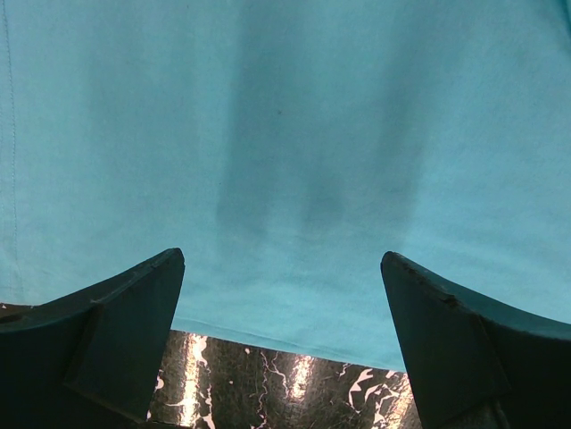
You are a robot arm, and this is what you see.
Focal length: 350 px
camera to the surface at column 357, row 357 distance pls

Approximately 21.6 cm.

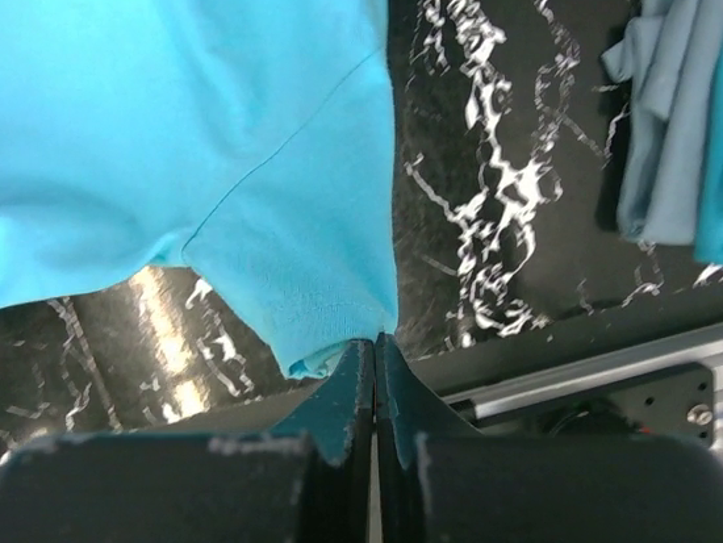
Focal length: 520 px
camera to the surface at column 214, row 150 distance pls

Approximately 24.8 cm.

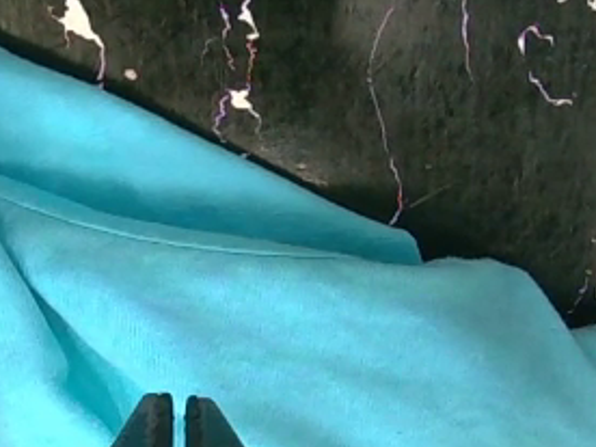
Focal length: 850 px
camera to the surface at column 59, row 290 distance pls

Approximately 20.3 cm.

